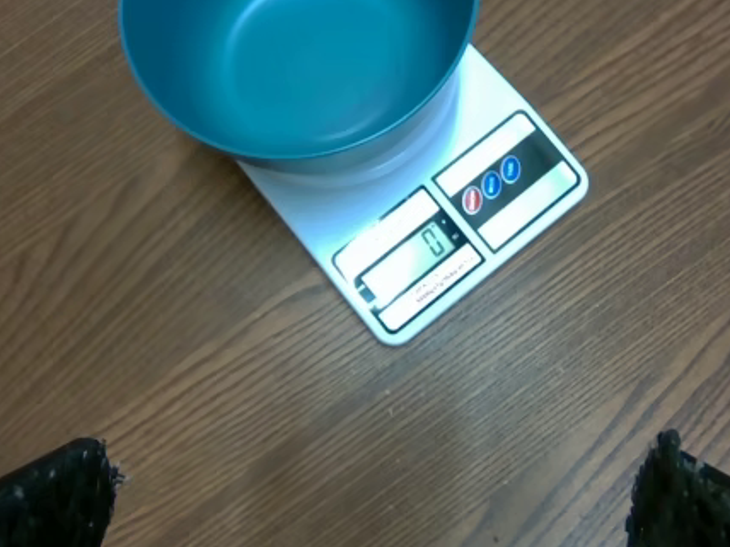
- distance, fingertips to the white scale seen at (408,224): 22 cm
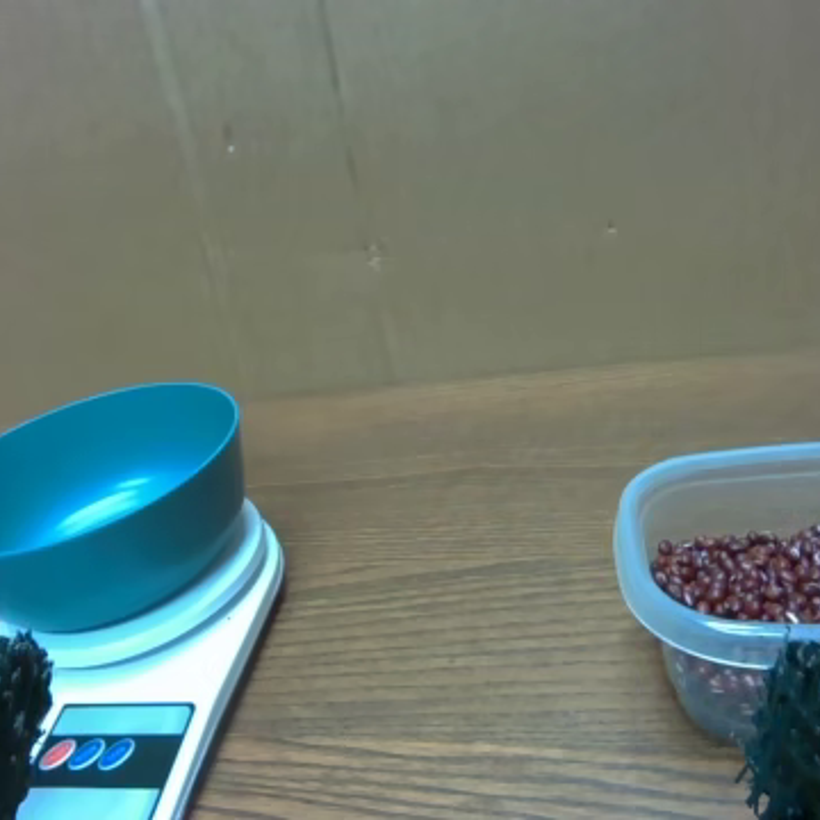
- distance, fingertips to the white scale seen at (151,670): 29 cm
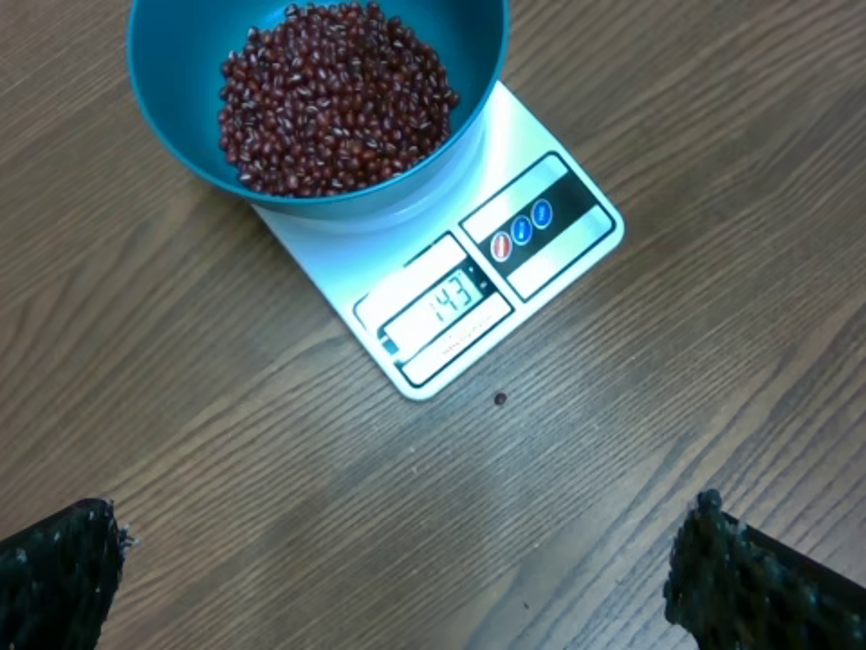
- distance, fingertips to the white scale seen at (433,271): 22 cm
